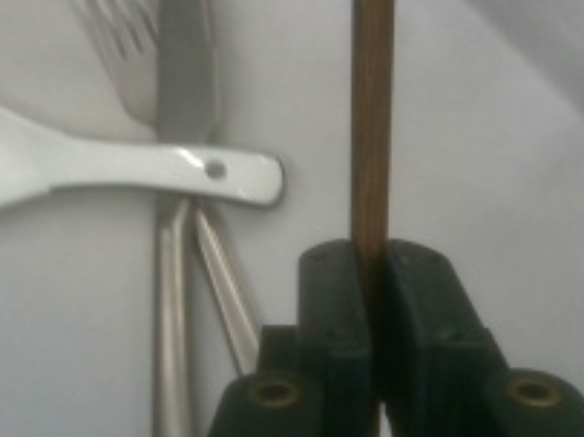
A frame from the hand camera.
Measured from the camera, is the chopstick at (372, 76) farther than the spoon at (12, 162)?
No.
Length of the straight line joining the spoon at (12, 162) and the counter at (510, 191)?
154 mm.
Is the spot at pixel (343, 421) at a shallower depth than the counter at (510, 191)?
Yes.
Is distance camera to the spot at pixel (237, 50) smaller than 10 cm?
No.
